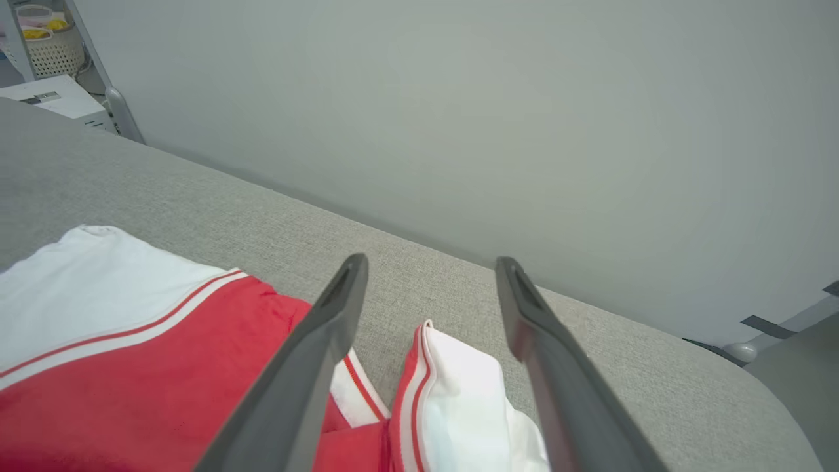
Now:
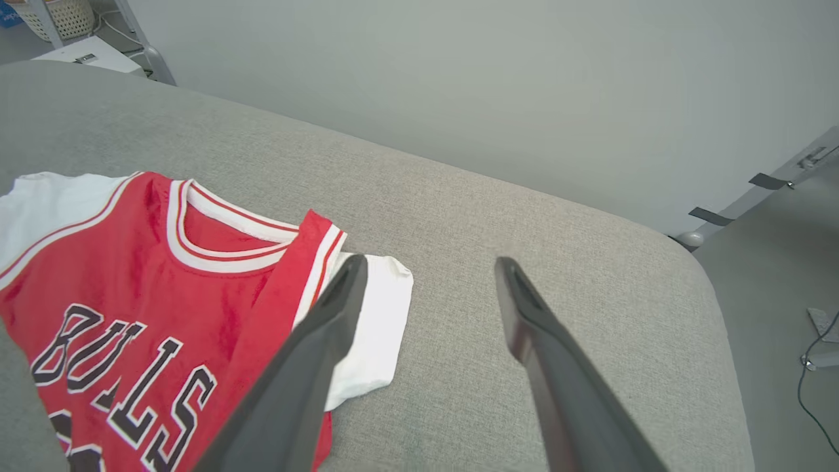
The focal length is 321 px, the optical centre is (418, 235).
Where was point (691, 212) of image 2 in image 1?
[744, 321]
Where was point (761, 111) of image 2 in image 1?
out of view
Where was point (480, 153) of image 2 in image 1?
[481, 233]
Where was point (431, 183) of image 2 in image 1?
[417, 285]
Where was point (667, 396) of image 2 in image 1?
out of view
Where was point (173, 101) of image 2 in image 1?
[82, 150]
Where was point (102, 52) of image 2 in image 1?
[67, 91]
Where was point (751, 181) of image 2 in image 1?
[825, 289]
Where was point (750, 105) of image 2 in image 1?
[832, 199]
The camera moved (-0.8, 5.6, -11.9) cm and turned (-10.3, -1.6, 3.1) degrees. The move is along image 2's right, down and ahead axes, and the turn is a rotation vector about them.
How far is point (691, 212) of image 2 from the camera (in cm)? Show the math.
Match in image 1: (744, 321)
Lens distortion: too large to triangulate
Depth ≈ 53.2 cm
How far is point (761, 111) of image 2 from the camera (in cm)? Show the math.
Match in image 1: out of view, so can't triangulate
Depth ≈ 38.5 cm
